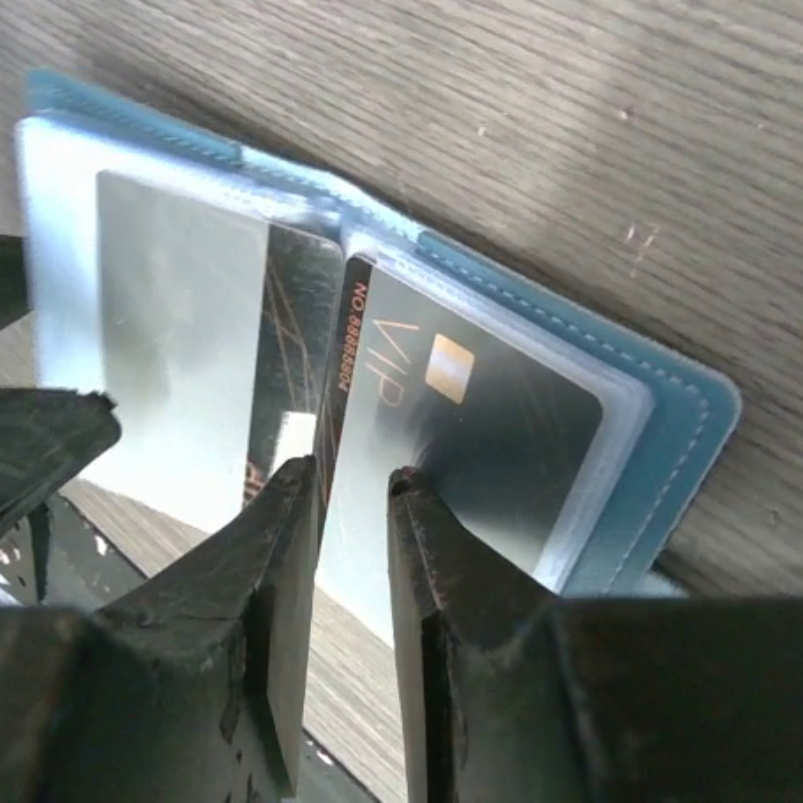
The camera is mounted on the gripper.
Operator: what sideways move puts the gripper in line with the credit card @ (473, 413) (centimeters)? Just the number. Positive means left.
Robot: -2.2
